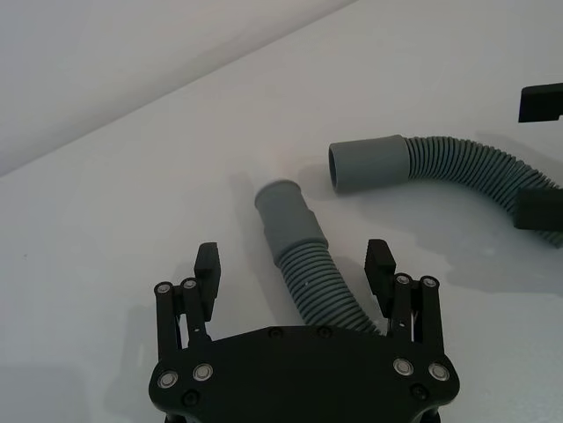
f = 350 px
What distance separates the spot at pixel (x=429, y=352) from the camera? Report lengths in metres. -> 0.104m.
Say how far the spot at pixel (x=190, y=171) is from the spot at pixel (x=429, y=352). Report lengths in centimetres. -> 16.7cm.
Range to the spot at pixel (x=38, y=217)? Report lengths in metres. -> 0.202m.
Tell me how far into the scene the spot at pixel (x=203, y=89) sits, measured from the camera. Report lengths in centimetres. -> 26.2cm.
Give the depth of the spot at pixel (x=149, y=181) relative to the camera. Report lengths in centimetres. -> 21.5cm.
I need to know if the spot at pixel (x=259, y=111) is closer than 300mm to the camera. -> Yes.
